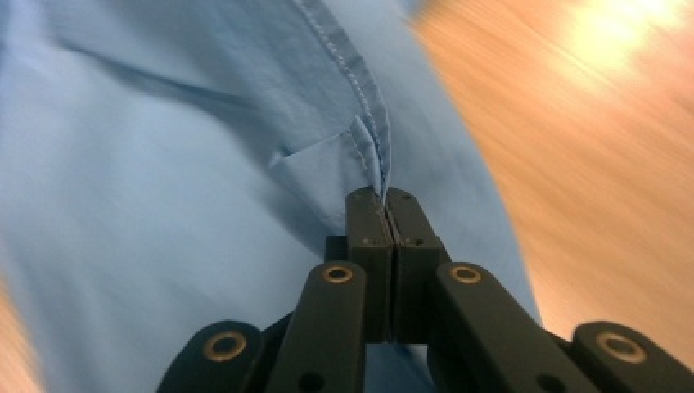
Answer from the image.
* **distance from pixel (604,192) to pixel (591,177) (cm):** 0.8
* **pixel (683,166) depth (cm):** 16.2
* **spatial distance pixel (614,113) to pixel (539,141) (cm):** 4.5
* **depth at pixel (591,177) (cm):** 15.8
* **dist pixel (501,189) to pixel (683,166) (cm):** 8.8
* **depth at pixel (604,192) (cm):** 15.5
